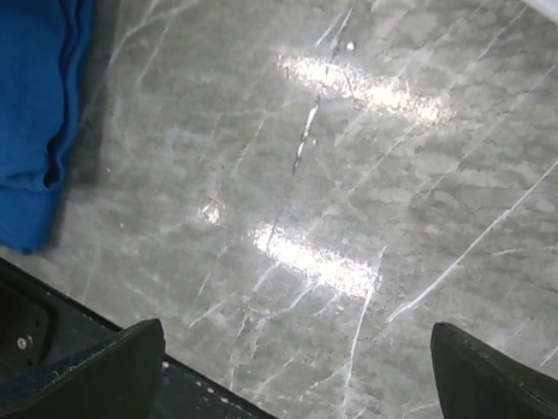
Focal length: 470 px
[INFO] fingertips to the blue cloth at (x=1, y=51) along approach axis: 27.5 centimetres
[INFO] sideways offset of the blue cloth at (x=1, y=51) from fingertips: left 23.2 centimetres
